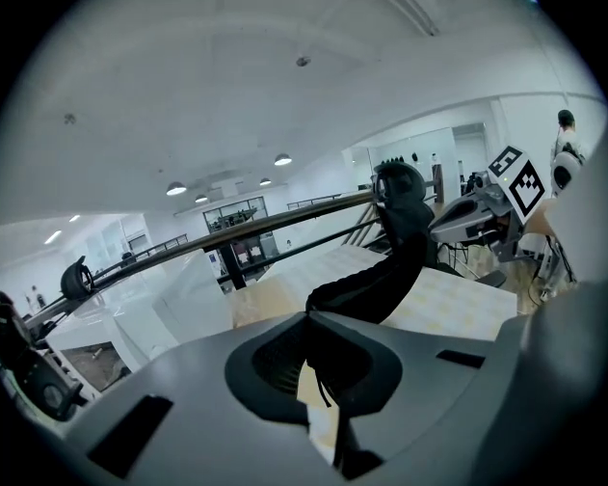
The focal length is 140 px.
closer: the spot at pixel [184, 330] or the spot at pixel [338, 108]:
The spot at pixel [184, 330]
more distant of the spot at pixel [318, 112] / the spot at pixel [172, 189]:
The spot at pixel [318, 112]
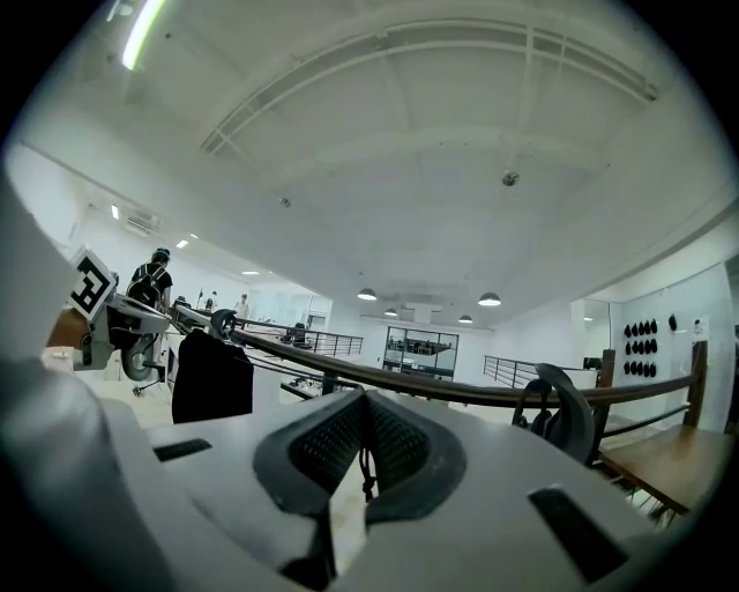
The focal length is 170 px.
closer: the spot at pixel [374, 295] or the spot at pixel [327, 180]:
The spot at pixel [327, 180]
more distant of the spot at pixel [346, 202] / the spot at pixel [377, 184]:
The spot at pixel [346, 202]
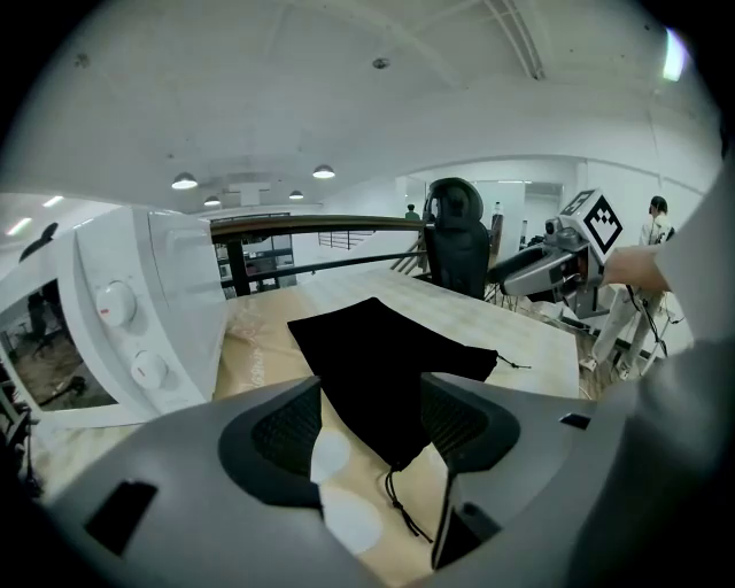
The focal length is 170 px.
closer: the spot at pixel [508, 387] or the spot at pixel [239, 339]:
The spot at pixel [508, 387]
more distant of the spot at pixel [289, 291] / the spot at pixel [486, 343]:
The spot at pixel [289, 291]
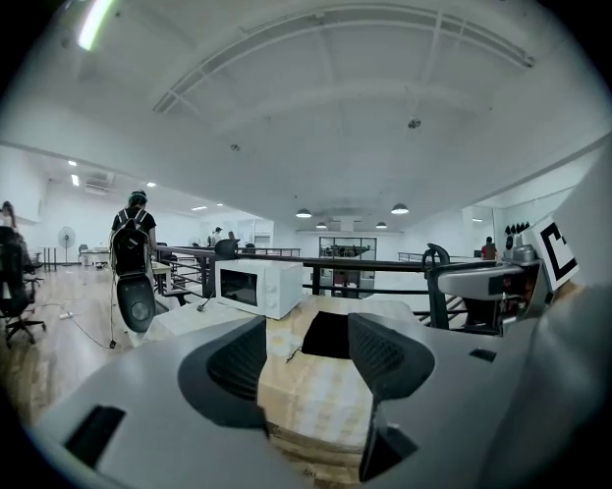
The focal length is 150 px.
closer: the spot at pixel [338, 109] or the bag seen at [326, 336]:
The bag seen at [326, 336]
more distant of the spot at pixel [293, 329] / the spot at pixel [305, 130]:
The spot at pixel [305, 130]
